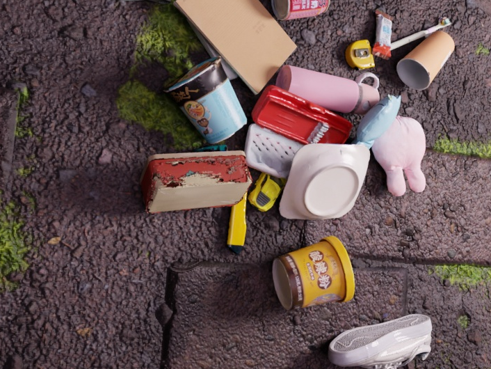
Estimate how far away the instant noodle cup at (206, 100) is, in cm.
107.3
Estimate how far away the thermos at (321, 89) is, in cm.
119.9
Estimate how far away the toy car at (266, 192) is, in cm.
114.6
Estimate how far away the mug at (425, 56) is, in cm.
132.5
